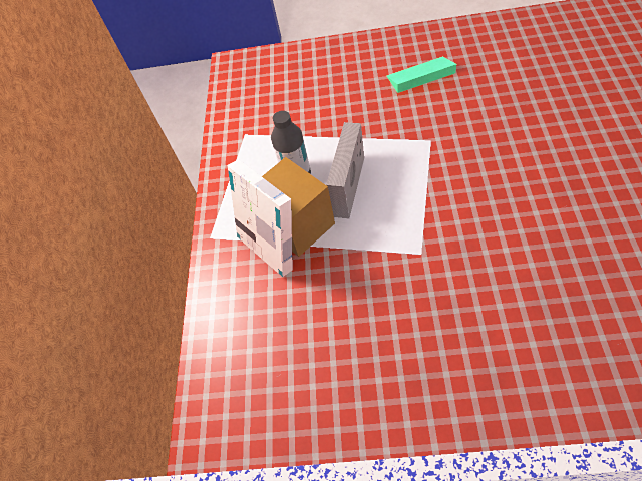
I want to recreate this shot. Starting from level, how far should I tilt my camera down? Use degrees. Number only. 56
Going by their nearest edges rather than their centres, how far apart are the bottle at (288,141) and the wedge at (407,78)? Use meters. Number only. 0.26
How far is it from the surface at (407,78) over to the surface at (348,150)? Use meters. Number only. 0.29
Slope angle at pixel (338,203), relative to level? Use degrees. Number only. 90
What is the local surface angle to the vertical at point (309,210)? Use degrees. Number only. 1
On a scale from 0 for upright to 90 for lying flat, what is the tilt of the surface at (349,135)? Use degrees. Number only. 90
